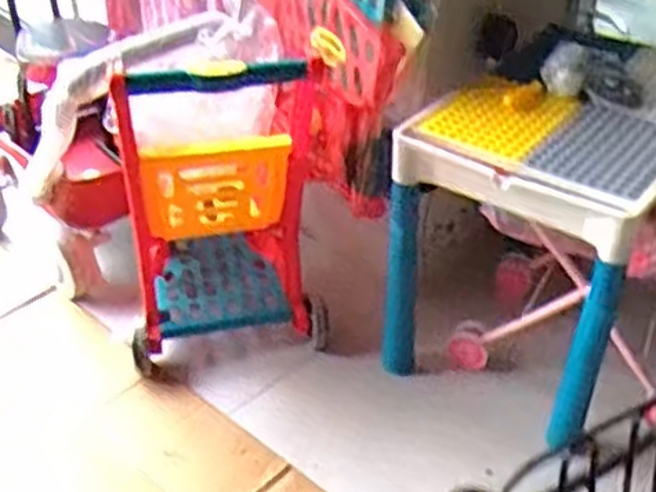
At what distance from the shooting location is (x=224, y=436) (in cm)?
127.5

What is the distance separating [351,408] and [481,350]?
0.717ft

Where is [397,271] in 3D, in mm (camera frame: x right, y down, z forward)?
(96, 36, 1244)

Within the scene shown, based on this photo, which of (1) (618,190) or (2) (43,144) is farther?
(2) (43,144)

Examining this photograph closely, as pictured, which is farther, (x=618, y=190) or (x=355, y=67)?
(x=355, y=67)

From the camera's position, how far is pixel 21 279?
1.633 metres

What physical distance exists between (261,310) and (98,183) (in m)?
0.371

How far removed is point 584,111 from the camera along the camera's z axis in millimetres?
1167

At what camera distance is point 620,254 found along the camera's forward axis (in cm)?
102.6

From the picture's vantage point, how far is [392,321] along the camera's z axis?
1.280 m

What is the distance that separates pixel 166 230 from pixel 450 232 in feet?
1.555

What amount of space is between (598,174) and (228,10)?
575 millimetres

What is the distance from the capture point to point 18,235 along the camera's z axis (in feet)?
5.281

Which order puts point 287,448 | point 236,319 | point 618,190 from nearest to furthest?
point 618,190 < point 287,448 < point 236,319

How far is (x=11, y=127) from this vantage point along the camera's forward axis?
1575mm

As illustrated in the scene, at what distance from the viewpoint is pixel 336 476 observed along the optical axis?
119.8cm

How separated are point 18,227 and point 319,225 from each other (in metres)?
0.553

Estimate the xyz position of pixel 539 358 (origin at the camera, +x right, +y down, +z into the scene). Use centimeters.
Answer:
(31.4, 16.7, 132.8)

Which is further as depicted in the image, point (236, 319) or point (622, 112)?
point (236, 319)

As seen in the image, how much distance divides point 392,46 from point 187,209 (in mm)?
384

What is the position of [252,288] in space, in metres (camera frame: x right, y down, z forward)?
(-0.124, 0.069, 1.457)

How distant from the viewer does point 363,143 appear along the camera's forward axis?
4.150 feet

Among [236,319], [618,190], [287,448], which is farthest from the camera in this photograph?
[236,319]
